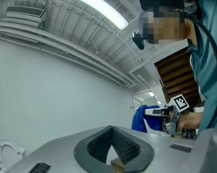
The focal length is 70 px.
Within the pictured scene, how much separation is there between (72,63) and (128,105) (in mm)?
2262

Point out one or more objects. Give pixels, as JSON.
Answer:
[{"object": "cloth", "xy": [140, 118]}]

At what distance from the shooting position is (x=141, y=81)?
7.577 ft

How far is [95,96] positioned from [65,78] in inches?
30.83

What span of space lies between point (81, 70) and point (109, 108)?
1249 millimetres

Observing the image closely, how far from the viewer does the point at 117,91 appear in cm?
222.9

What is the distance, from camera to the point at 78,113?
117.9cm

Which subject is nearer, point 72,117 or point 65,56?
point 72,117

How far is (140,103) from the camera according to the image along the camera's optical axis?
3189 mm

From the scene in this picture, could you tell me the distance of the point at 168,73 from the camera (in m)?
1.668

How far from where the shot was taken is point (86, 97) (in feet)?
4.736

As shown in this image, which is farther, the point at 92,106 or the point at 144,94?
the point at 144,94

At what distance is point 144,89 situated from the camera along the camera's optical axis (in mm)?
2920

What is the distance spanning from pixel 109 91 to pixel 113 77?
1.596 ft

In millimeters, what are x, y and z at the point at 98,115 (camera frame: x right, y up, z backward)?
(-232, -674, -1425)

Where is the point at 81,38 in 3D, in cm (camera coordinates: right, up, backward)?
(-65.7, 117.6, -138.8)

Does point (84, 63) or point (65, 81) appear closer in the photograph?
point (65, 81)

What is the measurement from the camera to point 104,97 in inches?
69.24
